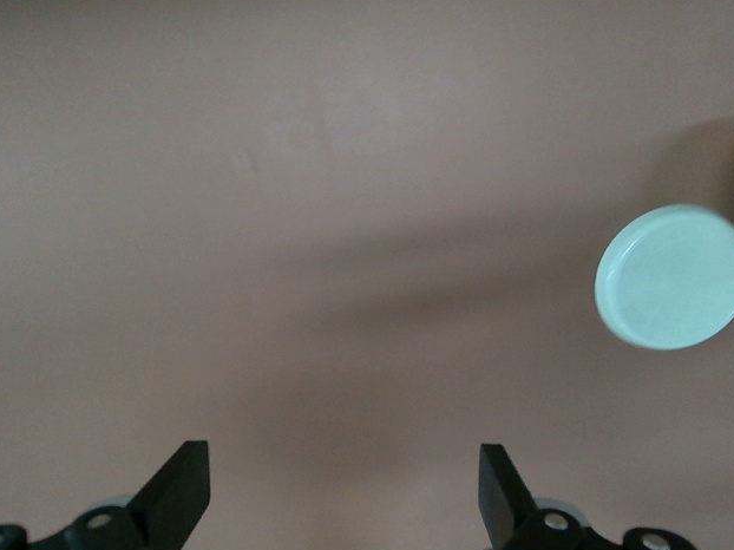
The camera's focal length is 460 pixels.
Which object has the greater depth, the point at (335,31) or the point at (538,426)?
the point at (538,426)
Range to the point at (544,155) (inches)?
20.7 inches
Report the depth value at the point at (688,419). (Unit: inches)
23.5 inches
